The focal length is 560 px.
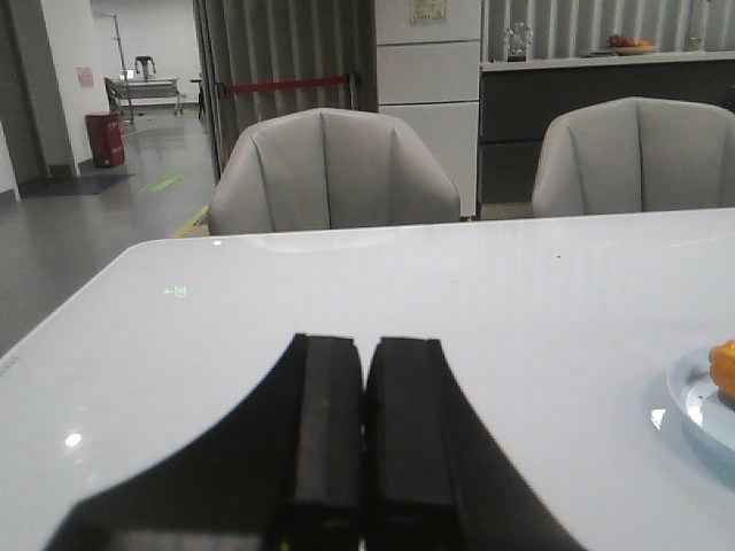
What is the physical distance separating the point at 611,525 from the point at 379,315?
0.320 m

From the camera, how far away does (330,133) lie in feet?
3.891

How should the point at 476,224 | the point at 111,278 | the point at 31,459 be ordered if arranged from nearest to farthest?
the point at 31,459, the point at 111,278, the point at 476,224

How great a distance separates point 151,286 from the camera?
0.724 m

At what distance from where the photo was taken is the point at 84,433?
436mm

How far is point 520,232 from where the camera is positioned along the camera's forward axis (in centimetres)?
86.5

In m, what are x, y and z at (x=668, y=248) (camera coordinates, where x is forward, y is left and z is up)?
(0.766, -0.405, 0.002)

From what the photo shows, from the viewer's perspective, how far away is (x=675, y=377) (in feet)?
1.476

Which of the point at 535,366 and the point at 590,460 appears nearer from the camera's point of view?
the point at 590,460

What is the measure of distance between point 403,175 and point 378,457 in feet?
3.540

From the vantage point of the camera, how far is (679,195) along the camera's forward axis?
42.26 inches

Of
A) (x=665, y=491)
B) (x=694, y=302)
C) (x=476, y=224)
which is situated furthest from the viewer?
(x=476, y=224)

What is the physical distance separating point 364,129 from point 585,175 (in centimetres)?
44.4

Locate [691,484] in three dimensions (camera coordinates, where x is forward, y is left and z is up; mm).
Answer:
(355, -202, -147)

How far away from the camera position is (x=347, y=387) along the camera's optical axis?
0.321ft

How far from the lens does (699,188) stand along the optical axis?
3.476 ft

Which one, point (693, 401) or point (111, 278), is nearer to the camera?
point (693, 401)

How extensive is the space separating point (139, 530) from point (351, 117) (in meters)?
1.167

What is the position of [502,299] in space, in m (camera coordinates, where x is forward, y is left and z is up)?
(0.634, -0.151, -0.055)

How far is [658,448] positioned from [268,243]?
0.617m

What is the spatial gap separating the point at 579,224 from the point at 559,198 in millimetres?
147

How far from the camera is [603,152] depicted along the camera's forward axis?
1082 millimetres

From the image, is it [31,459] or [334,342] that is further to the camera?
[31,459]
